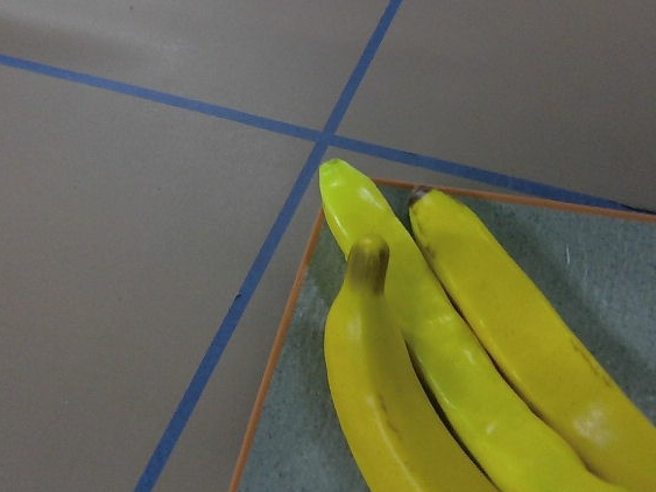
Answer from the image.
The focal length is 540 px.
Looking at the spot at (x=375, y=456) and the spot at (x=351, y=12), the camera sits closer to the spot at (x=375, y=456).
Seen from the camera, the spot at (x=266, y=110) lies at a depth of 16.9 in.
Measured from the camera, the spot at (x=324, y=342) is 9.9 in away.
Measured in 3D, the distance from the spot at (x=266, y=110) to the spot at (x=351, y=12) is 4.8 in.
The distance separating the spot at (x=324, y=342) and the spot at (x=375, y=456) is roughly 2.2 in.
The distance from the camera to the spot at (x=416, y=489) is 8.0 in.
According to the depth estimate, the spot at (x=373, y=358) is 9.0 in from the camera.
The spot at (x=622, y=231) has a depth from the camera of 10.6 in.
